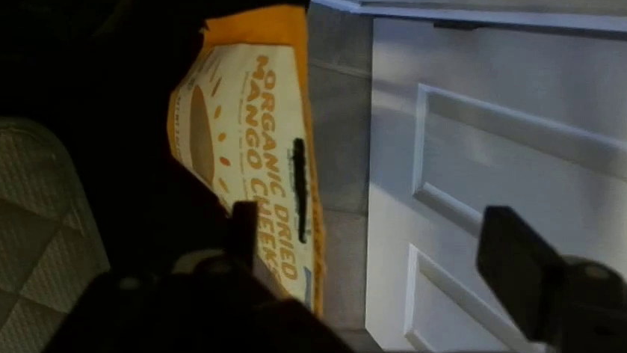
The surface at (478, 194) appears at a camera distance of 90.9 centimetres.
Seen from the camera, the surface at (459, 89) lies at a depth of 91.9 centimetres.
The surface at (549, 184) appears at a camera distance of 76.4 centimetres.
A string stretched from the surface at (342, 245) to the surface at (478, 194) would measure 47.6 centimetres.
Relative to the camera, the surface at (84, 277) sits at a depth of 34.6 centimetres.
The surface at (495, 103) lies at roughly 84.3 centimetres from the camera.
